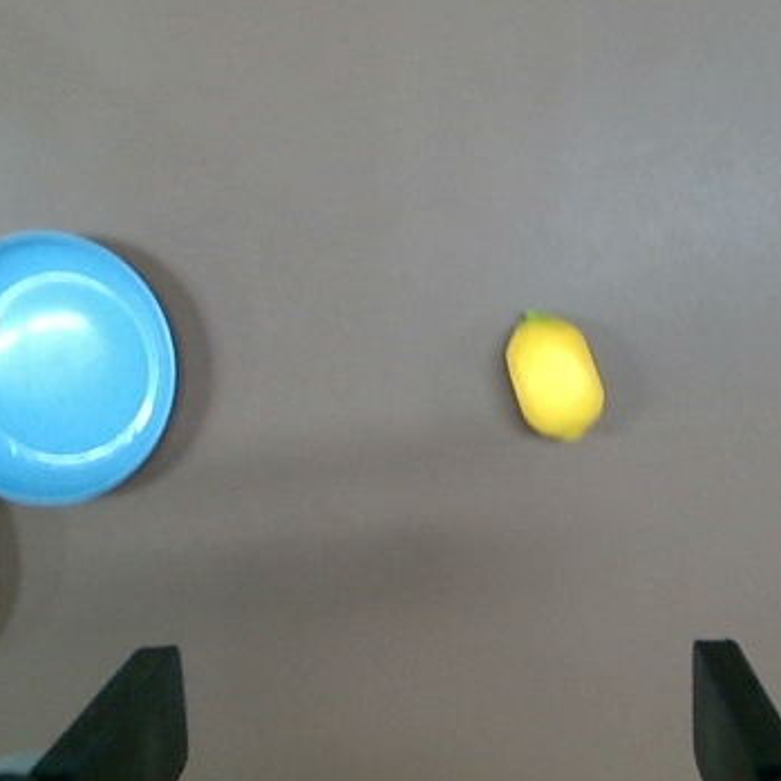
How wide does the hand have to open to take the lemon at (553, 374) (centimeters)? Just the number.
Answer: 5.6
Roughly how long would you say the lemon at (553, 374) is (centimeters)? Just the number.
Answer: 9.0
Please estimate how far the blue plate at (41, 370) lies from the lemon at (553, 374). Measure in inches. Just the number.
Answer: 15.0
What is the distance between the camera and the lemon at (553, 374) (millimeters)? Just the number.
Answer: 567
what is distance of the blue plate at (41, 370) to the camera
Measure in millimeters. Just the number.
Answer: 638
